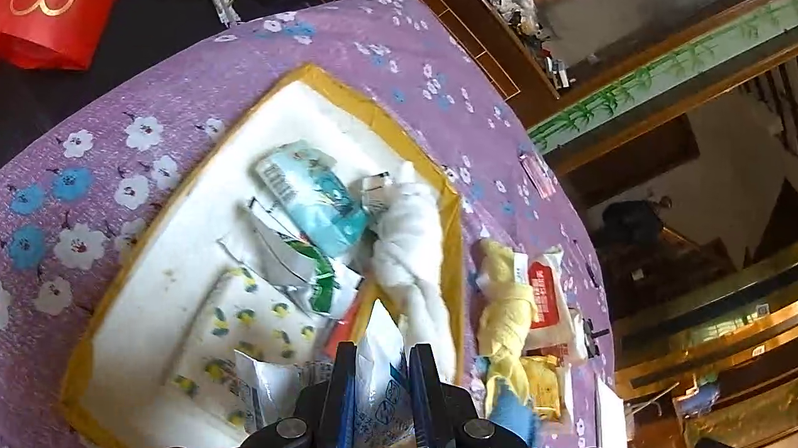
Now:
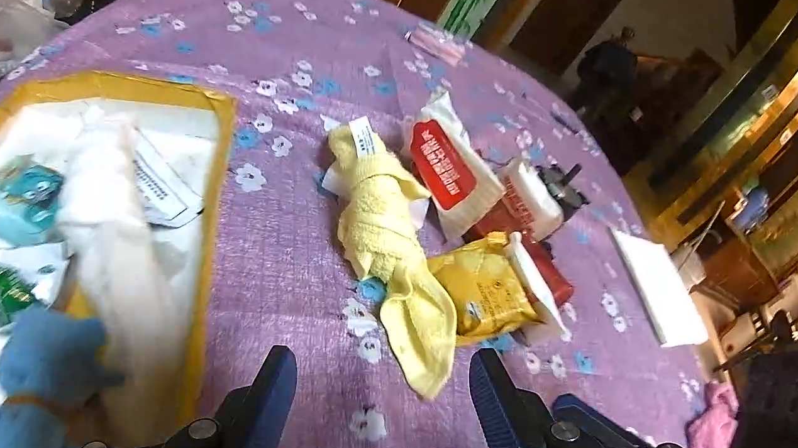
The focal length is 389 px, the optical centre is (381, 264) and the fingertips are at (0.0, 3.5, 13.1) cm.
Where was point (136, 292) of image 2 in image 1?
[444, 343]
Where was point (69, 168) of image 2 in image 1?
[407, 220]
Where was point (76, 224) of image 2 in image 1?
[409, 270]
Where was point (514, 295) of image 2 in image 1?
[554, 399]
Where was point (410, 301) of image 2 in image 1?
[504, 381]
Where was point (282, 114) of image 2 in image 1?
[462, 209]
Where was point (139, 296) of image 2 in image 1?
[444, 346]
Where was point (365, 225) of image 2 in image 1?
[508, 328]
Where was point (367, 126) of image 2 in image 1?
[525, 262]
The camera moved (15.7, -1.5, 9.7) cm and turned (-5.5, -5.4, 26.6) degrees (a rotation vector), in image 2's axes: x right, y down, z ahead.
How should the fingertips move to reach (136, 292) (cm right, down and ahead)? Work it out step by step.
In image 1: (444, 343)
Lens distortion: too large to triangulate
Estimated depth ≈ 12.2 cm
Right of the camera ≈ -9.0 cm
Down from the camera ≈ 1.0 cm
From the fingertips = (right, down, depth) - fingertips = (-9.0, 1.0, 12.2) - (0.0, 3.5, 13.1) = (-9.0, -2.5, -0.9) cm
Between the fingers? no
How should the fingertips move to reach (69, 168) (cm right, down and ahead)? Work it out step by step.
In image 1: (407, 220)
Lens distortion: too large to triangulate
Estimated depth ≈ 12.9 cm
Right of the camera ≈ -14.0 cm
Down from the camera ≈ -4.3 cm
From the fingertips = (right, down, depth) - fingertips = (-14.0, -4.3, 12.9) - (0.0, 3.5, 13.1) = (-14.0, -7.8, -0.2) cm
Between the fingers? no
